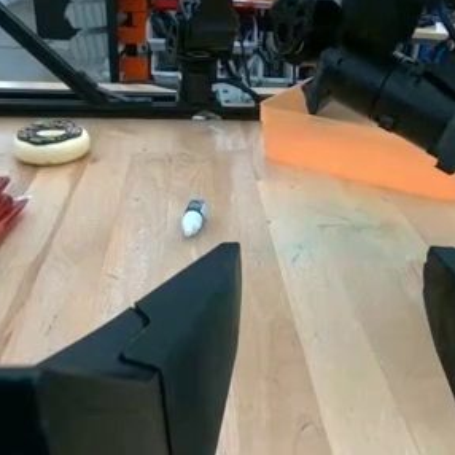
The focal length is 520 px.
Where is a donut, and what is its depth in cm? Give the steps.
Position in the image: (50, 142)
Edges: (15, 143), (89, 143)
Apparent size = 89 − 15 = 74 px
Real size ≈ 8.0 cm
Distance = focal length × real size ÷ apparent size = 520 × 8.0 ÷ 74 = 56.2 cm
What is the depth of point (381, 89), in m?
0.385
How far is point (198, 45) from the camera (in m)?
0.696
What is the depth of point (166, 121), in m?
0.751
